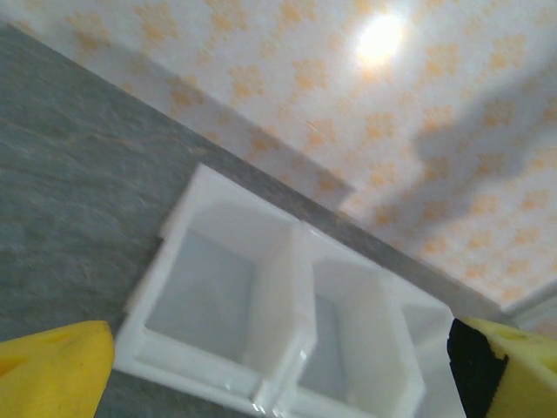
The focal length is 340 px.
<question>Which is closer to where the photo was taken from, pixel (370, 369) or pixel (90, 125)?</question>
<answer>pixel (370, 369)</answer>
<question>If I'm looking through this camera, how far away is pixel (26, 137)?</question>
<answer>roughly 33.0 cm</answer>
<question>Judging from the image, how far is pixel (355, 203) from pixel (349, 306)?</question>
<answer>roughly 28.0 cm</answer>
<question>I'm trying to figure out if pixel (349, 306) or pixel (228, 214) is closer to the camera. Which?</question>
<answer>pixel (228, 214)</answer>
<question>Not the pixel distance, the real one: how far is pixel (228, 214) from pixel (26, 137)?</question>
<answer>roughly 21.0 cm</answer>
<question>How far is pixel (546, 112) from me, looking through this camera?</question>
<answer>roughly 54.3 cm</answer>
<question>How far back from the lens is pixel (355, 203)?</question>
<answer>roughly 64.9 cm</answer>
